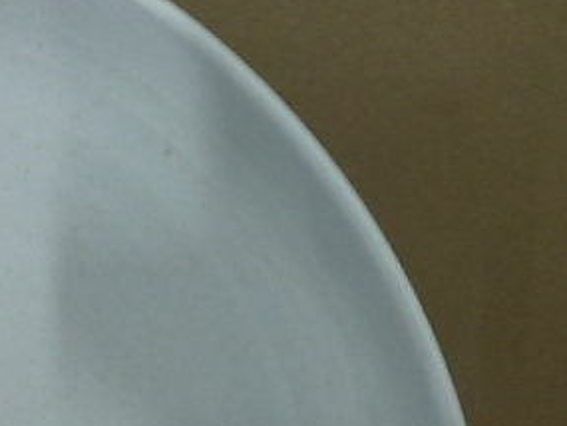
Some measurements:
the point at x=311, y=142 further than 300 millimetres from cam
no
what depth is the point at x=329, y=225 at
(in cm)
14.6 centimetres
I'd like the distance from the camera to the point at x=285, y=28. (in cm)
16.5 centimetres
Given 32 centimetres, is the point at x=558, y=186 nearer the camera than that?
yes
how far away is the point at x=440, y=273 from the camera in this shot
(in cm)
16.8 centimetres
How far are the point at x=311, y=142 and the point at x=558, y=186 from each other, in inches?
2.0 inches
